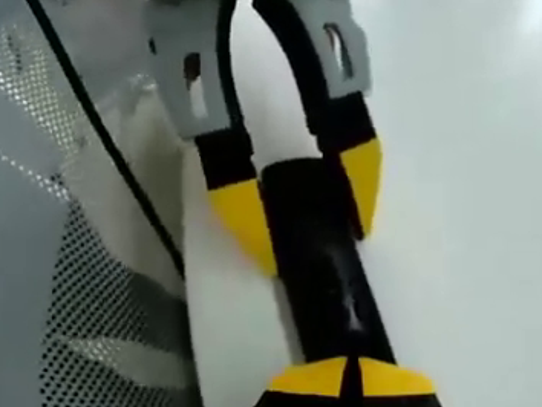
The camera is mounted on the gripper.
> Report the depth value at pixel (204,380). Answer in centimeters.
About 13.2cm.
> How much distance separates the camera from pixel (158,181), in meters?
About 0.197m.
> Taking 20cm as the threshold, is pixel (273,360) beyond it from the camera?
Nope.
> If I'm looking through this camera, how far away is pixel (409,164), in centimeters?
About 18.2cm.
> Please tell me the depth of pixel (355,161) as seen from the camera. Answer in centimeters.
About 13.9cm.
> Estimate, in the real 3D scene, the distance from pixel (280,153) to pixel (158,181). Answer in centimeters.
About 8.0cm.
